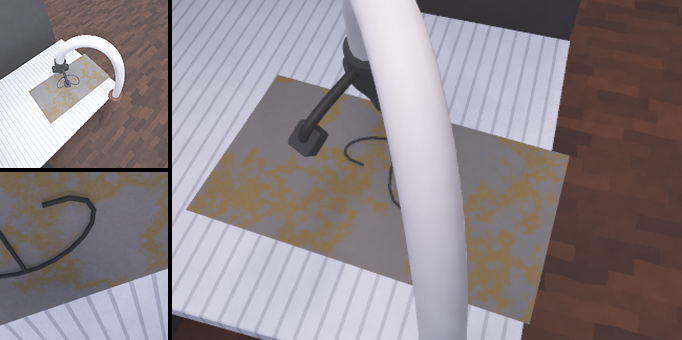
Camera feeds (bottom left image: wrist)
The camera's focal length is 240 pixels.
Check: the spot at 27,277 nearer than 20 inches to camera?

yes

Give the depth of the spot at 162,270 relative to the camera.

29.0 centimetres

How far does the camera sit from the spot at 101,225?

22.8 centimetres

